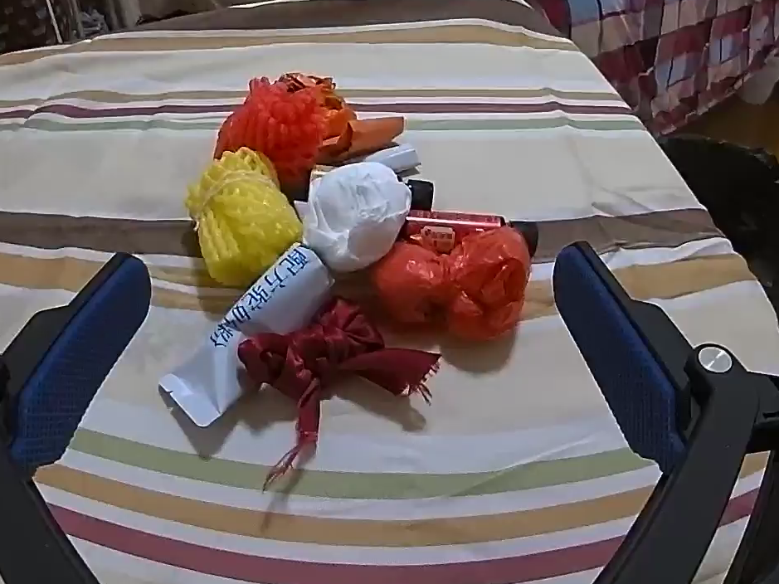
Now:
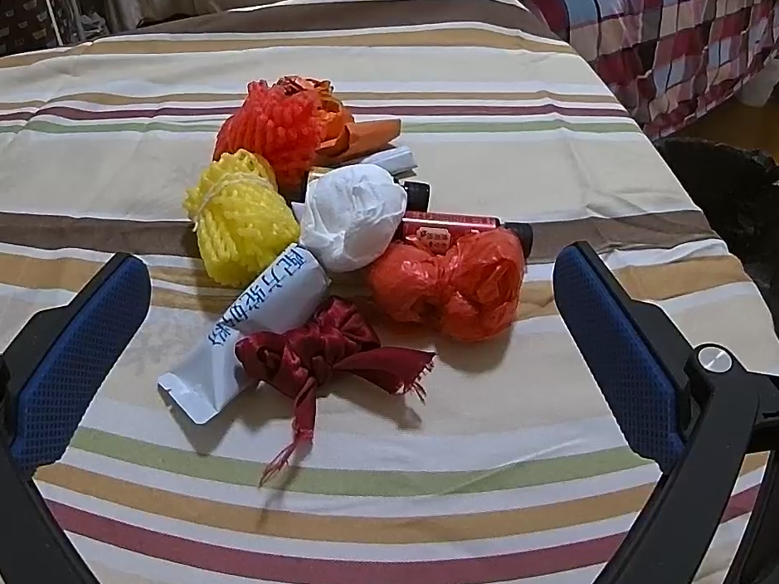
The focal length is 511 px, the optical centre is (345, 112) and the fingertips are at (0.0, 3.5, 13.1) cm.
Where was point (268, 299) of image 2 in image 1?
[271, 299]
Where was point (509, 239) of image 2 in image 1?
[515, 237]
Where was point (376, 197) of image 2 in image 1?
[380, 195]
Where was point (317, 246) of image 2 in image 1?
[320, 246]
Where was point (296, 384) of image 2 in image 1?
[300, 385]
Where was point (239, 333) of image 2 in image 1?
[241, 335]
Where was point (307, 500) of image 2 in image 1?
[311, 503]
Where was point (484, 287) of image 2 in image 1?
[489, 286]
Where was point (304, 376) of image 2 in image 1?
[307, 377]
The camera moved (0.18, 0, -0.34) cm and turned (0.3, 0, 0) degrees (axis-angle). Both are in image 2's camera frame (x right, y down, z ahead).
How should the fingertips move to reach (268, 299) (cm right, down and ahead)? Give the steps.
Same point in image 1: (271, 299)
Lens distortion: small
Without the rotation = (271, 299) rotated by (-0.3, 0, 0) degrees = (271, 302)
Shift in x = 271 - 268 = 3 px, too small to triangulate
Estimated depth: about 20.6 cm
Right of the camera: about -3.3 cm
Down from the camera: about 8.0 cm
From the fingertips = (right, down, depth) - fingertips = (-3.3, 8.0, 20.6) - (0.0, 3.5, 13.1) = (-3.3, 4.5, 7.5) cm
If I closed now, would that point be between the fingertips? no
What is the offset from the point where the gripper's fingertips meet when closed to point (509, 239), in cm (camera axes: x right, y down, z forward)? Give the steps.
Same point in image 1: (515, 237)
Lens distortion: small
Without the rotation = (515, 237) rotated by (-0.3, 0, 0) degrees = (515, 240)
Shift in x = 515 - 509 = 6 px, too small to triangulate
Estimated depth: about 21.4 cm
Right of the camera: about 7.3 cm
Down from the camera: about 5.7 cm
From the fingertips = (right, down, depth) - fingertips = (7.3, 5.7, 21.4) - (0.0, 3.5, 13.1) = (7.3, 2.2, 8.3) cm
If I closed now, would that point be between the fingertips? no
